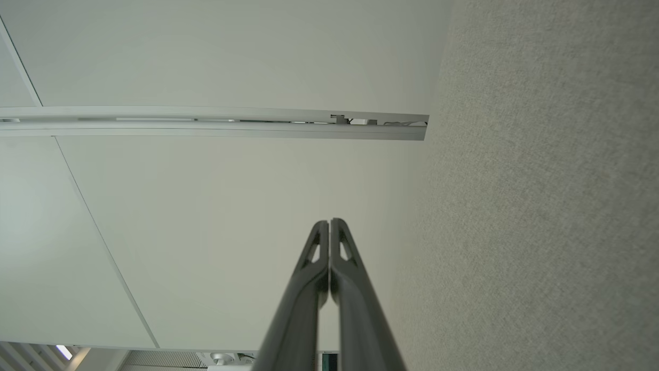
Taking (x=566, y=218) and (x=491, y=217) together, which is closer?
(x=566, y=218)

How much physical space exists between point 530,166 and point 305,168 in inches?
20.23

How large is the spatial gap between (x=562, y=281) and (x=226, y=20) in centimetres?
62.5

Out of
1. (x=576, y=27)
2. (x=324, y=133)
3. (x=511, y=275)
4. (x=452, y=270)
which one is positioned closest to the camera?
(x=576, y=27)

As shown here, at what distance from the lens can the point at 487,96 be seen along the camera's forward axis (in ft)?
0.753

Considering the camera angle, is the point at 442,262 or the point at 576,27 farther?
the point at 442,262

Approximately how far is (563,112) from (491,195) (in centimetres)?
8.3

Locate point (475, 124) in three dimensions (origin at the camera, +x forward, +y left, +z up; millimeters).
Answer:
(249, -138, 58)

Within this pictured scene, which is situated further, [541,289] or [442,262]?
[442,262]

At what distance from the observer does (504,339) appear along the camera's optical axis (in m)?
0.191

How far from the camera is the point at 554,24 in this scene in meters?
0.156

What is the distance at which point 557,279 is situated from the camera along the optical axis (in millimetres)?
149

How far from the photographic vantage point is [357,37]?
20.71 inches

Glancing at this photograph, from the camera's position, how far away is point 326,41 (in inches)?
20.78

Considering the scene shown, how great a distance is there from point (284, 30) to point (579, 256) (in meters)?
0.563

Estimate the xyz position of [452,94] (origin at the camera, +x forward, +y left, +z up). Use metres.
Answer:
(0.311, -0.146, 0.108)

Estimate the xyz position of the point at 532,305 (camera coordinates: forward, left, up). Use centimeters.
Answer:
(16.7, -13.0, -7.7)

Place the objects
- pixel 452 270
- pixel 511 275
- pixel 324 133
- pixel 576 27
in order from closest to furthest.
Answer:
1. pixel 576 27
2. pixel 511 275
3. pixel 452 270
4. pixel 324 133

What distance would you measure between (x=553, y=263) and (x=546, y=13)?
0.158 m

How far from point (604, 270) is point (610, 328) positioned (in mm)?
27

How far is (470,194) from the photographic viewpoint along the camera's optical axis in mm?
249

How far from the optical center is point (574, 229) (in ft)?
0.458

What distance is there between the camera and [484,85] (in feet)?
0.776
